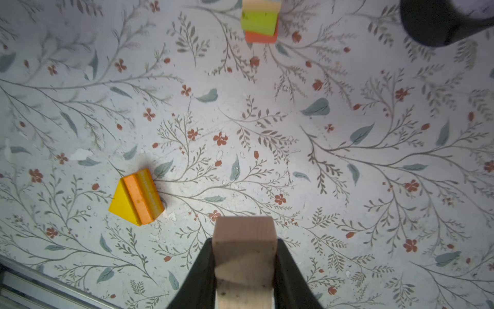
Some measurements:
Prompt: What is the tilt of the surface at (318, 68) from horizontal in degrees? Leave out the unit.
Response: 0

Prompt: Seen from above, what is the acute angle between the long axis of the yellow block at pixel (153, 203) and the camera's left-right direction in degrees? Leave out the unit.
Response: 71

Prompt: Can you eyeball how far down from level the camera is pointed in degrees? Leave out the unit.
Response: 80

